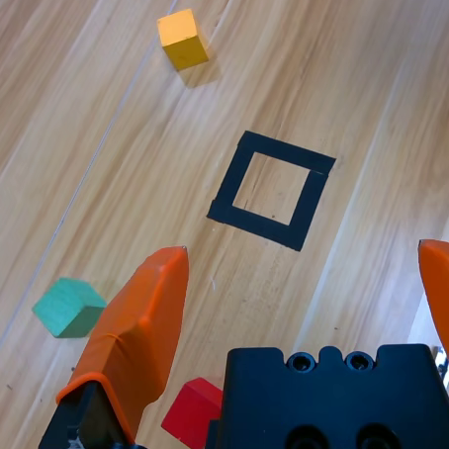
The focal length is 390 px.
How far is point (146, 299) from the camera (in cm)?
10.2
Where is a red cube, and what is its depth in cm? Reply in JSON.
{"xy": [194, 413], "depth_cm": 31.5}
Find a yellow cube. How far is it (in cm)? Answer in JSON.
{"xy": [183, 40], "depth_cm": 40.6}
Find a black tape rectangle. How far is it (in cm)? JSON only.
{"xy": [272, 189], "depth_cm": 39.5}
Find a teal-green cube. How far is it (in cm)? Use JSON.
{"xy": [68, 307], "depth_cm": 35.4}
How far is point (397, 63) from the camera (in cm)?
40.8
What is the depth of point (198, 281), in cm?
38.4
